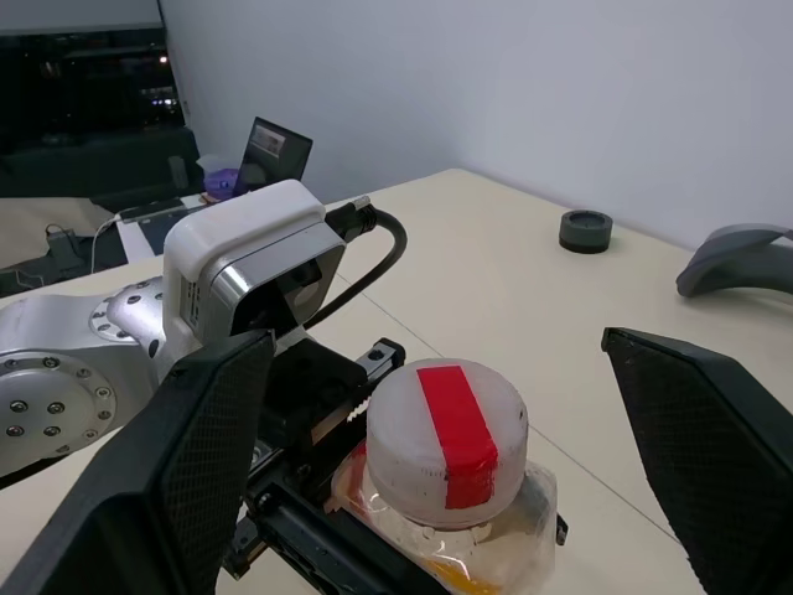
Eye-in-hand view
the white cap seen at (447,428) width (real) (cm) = 3.9
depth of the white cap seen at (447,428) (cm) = 11.6
